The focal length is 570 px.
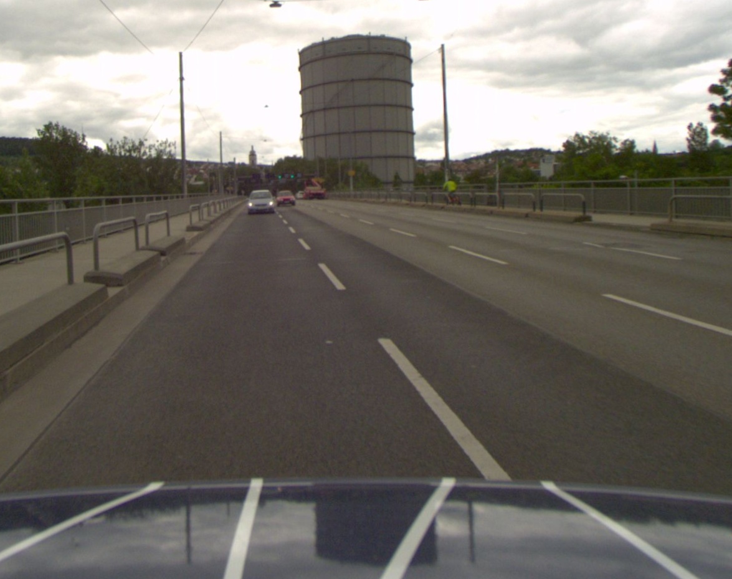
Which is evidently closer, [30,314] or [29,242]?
[30,314]

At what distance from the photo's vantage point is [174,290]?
9.23 m

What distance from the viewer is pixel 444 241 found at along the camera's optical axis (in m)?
16.4

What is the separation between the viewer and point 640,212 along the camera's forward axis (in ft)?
73.9

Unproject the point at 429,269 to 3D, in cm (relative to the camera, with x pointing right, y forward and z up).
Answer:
(109, 1150, 42)

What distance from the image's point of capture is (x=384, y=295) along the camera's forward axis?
9.03 m

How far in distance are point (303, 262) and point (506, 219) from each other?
48.5 feet

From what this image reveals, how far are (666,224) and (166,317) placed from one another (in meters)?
17.3

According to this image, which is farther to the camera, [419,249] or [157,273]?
[419,249]

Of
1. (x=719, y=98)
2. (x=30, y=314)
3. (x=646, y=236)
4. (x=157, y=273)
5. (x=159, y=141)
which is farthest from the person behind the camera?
(x=159, y=141)

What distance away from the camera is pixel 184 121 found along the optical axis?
3927 centimetres

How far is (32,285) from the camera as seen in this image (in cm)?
882

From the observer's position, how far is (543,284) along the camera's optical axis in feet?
31.9

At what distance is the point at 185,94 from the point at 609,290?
37067 millimetres

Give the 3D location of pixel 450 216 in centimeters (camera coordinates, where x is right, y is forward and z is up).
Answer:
(380, 2895, 365)

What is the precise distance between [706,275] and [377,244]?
7449mm

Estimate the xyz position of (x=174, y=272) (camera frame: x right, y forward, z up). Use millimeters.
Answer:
(-4035, 11324, 307)

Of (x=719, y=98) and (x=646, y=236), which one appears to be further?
(x=719, y=98)

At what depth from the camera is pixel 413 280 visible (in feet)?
33.5

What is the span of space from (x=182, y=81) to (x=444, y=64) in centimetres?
1969

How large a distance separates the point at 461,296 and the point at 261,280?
140 inches

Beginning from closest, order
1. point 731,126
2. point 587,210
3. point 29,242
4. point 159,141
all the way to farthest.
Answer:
1. point 29,242
2. point 731,126
3. point 587,210
4. point 159,141

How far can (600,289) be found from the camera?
31.0 feet
